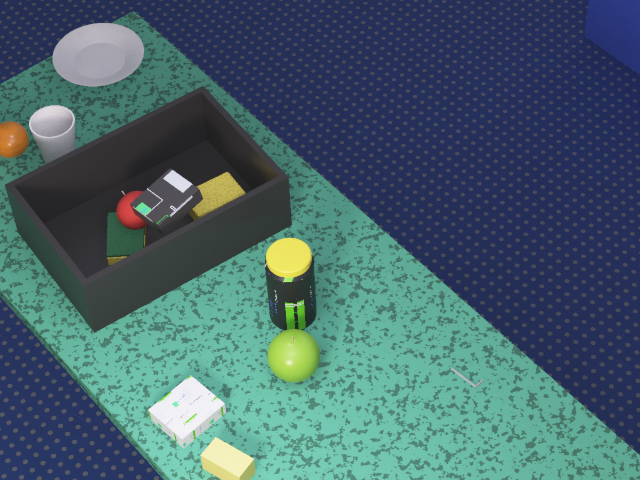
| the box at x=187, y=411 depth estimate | 8 feet |
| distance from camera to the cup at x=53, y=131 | 9 feet |
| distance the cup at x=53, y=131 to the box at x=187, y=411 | 2 feet |
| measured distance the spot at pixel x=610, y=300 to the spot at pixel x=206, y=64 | 4 feet |
